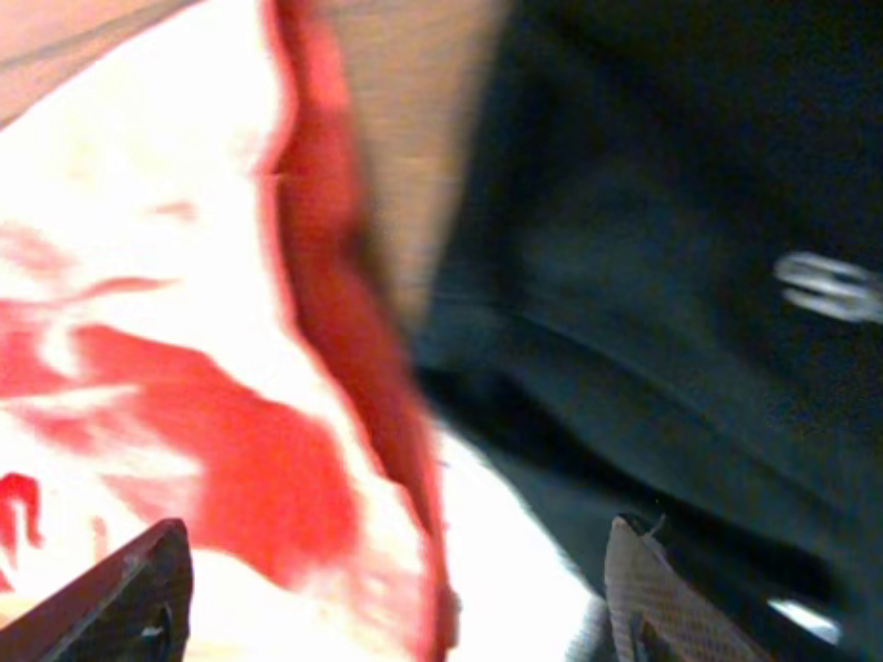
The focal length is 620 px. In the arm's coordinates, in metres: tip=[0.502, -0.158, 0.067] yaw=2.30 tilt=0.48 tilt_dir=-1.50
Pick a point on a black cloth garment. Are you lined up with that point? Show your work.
Black cloth garment: at (725, 134)
Spot straight below the gripper: (493, 450)
Gap right in the picture ≈ 0.046 m
Gap up in the picture ≈ 0.071 m
Picture right, in the arm's axes = (cos(yaw), sin(yaw)) = (cos(2.30), sin(2.30)) = (-0.666, 0.746)
Picture up, in the arm's axes = (-sin(yaw), cos(yaw)) = (-0.746, -0.666)
Move = gap right * picture right + gap up * picture up = 0.046 * (-0.666, 0.746) + 0.071 * (-0.746, -0.666) = (-0.084, -0.013) m
Goal = tip + move = (0.502, -0.158) + (-0.084, -0.013) = (0.418, -0.171) m
Distance to move = sqrt((-0.084)^2 + (-0.013)^2) = 0.085 m
Lined up (within 0.02 m)? 0.085 >= 0.02, so no
